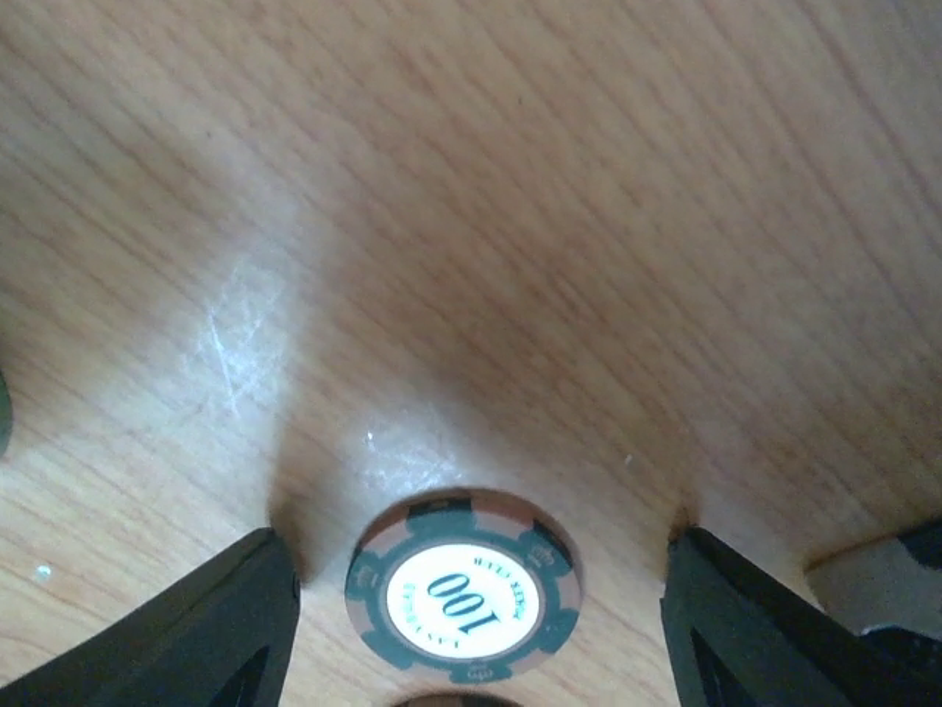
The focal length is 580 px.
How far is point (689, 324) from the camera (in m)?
0.079
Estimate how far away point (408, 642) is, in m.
0.101
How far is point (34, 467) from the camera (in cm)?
9.2
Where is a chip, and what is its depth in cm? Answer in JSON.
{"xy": [465, 588], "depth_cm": 9.6}
